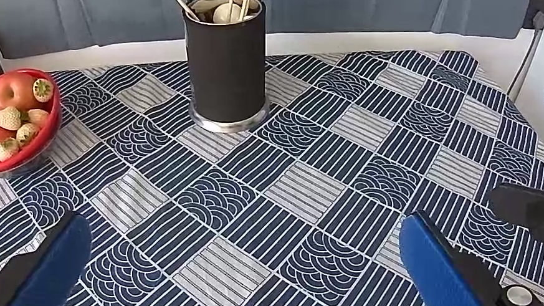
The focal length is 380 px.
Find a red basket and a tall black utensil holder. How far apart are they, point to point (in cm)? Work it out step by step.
Red basket: at (34, 146), depth ≈ 42.2 cm
Tall black utensil holder: at (225, 57), depth ≈ 46.5 cm
Difference in the image plane ≈ 26.0 cm
Depth difference = 46.5 − 42.2 = 4.3 cm
Straight-line distance = √(difference in the image plane² + depth difference²) = √(26.0² + 4.3²) = 26.4 cm
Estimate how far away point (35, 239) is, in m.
0.388
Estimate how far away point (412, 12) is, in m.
0.695
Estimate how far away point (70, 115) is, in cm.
56.3
